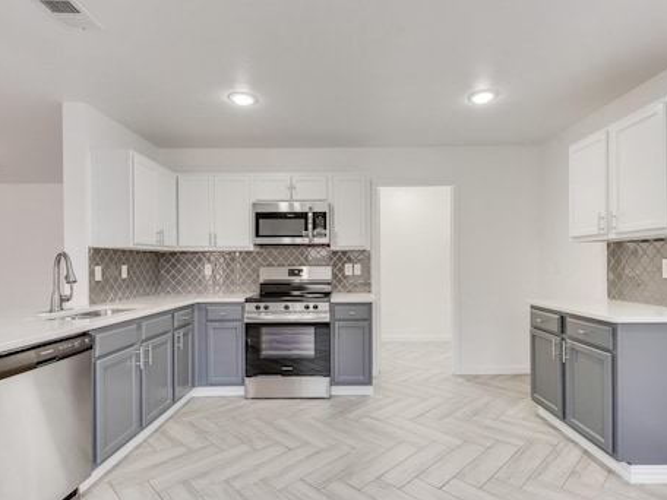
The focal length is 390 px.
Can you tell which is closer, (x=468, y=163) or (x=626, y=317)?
(x=626, y=317)

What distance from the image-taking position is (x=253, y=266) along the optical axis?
14.2ft

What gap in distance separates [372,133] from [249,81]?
1.48 metres

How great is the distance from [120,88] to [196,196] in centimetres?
134

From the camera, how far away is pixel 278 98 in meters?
3.04

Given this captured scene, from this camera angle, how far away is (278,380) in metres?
3.53

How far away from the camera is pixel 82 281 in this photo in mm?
3016

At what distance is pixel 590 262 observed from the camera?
3339 millimetres

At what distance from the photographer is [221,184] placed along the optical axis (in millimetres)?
4077

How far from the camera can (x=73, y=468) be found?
2043 millimetres

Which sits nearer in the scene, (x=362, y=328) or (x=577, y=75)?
(x=577, y=75)

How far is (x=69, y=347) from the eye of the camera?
2.06 m

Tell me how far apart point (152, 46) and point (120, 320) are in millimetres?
1653

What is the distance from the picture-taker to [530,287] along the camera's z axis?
4.21 metres

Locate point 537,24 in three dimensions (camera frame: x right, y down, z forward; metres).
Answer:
(1.06, -1.17, 2.05)

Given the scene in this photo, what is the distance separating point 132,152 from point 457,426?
3.33 m

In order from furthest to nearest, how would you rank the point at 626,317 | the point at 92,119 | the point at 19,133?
the point at 19,133, the point at 92,119, the point at 626,317

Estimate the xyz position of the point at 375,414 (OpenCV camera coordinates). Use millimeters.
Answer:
(346, 1352, 3150)

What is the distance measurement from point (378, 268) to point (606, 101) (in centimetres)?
250

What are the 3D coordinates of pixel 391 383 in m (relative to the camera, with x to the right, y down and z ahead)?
(0.60, 1.38, 3.97)

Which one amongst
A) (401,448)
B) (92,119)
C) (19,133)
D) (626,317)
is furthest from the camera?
(19,133)

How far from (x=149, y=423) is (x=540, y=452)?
2.70m
